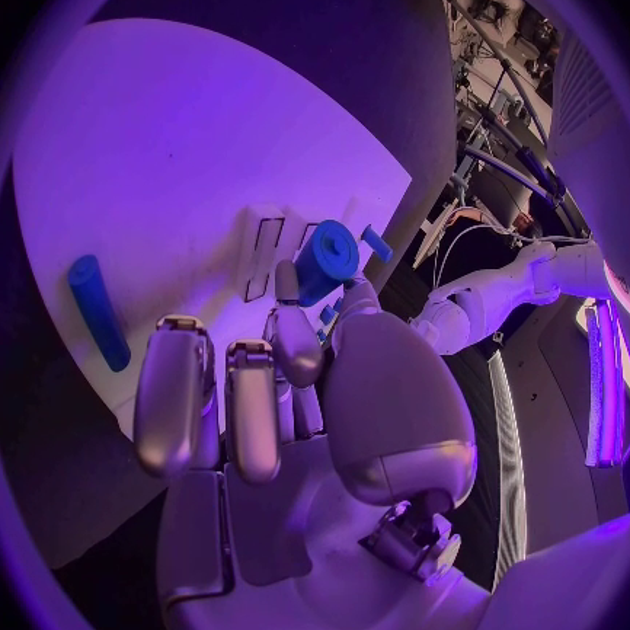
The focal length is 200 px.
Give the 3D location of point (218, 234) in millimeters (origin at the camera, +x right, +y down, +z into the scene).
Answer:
(-54, -36, 100)

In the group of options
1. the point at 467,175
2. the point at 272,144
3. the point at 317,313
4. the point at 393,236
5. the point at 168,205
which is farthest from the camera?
the point at 467,175

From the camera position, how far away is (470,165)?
84.3cm

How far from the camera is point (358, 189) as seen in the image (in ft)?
0.587

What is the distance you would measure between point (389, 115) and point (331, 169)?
0.275 ft

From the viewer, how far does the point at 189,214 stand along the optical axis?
79mm

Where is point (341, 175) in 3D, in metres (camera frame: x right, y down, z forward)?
(0.021, -0.094, 0.147)

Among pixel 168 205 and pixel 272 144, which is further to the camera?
pixel 272 144

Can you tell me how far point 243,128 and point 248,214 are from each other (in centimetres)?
4.1

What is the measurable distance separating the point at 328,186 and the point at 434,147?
27.6cm

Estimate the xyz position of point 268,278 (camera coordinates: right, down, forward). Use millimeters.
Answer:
(-35, -22, 142)

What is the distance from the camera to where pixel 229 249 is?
0.112 m

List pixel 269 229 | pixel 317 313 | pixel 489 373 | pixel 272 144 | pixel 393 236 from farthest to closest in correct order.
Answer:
pixel 489 373, pixel 393 236, pixel 317 313, pixel 269 229, pixel 272 144

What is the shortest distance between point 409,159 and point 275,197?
8.77 inches

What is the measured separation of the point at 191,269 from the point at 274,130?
76 mm

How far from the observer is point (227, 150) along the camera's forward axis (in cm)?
7.4

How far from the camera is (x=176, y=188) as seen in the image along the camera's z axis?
67mm

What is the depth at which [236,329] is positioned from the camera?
0.169 meters

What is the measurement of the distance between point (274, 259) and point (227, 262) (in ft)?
0.107

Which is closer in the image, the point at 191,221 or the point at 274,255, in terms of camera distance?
the point at 191,221

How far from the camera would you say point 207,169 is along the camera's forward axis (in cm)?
7.3

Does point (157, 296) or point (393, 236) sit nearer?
point (157, 296)

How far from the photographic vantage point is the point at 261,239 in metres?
0.112
